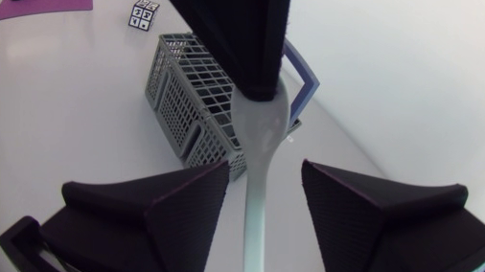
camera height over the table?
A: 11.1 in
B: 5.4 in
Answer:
A
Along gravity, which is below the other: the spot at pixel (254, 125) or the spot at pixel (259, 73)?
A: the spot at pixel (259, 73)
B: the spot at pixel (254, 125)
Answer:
B
